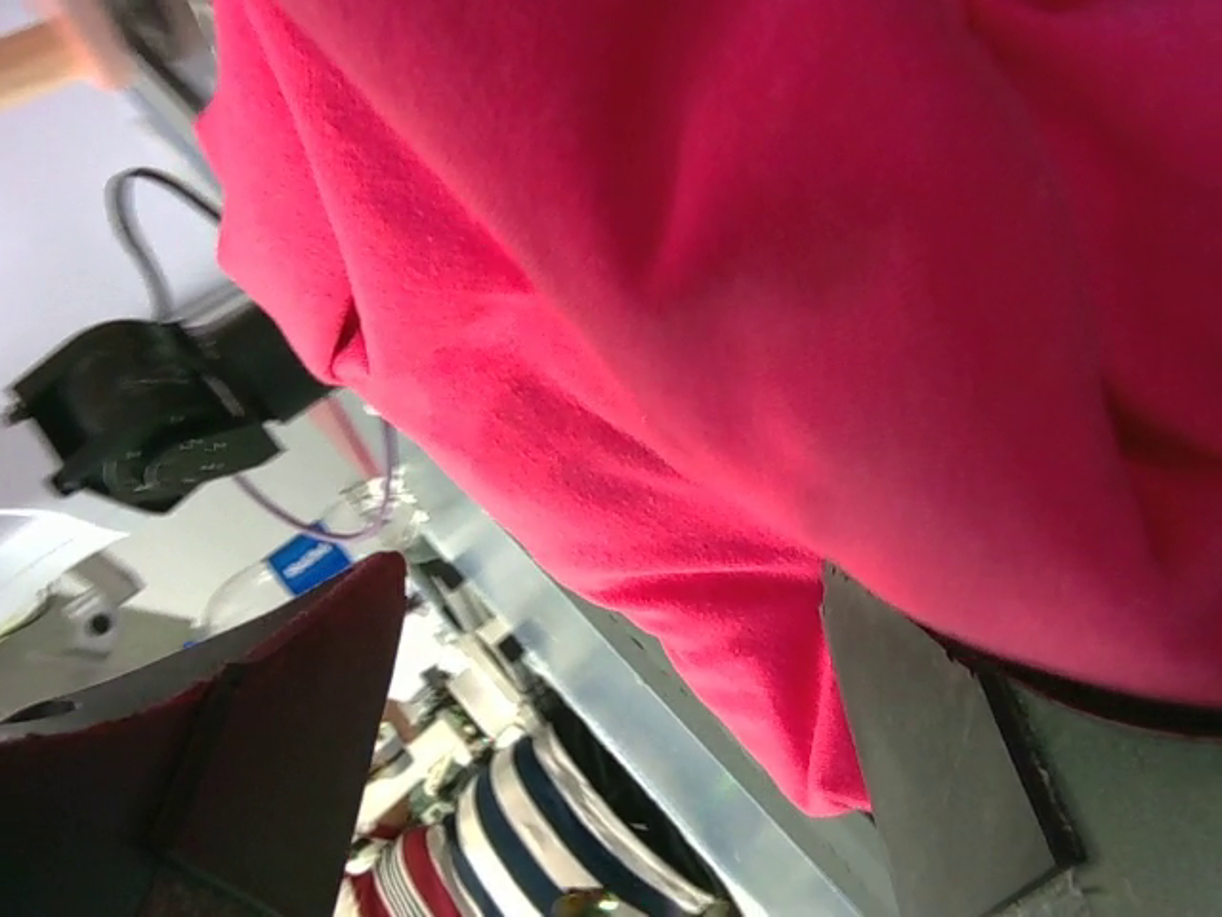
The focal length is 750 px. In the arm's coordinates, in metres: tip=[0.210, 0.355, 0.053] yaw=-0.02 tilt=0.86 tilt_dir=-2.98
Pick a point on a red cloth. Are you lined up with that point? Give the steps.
Red cloth: pixel (739, 291)
Where the gripper would land, going straight down: (609, 564)
Error right in the image ~ 0.013 m
Error up in the image ~ 0.077 m
Image right, in the arm's axes = (cos(yaw), sin(yaw)) = (cos(-0.02), sin(-0.02)) = (1.000, -0.020)
Image up, in the arm's axes = (-sin(yaw), cos(yaw)) = (0.020, 1.000)
Move = error right * image right + error up * image up = 0.013 * (1.000, -0.020) + 0.077 * (0.020, 1.000) = (0.015, 0.077) m
Goal = tip + move = (0.210, 0.355) + (0.015, 0.077) = (0.225, 0.432) m
Distance to move = sqrt(0.015**2 + 0.077**2) = 0.078 m
Lined up (within 0.02 m)? 0.078 >= 0.02, so no
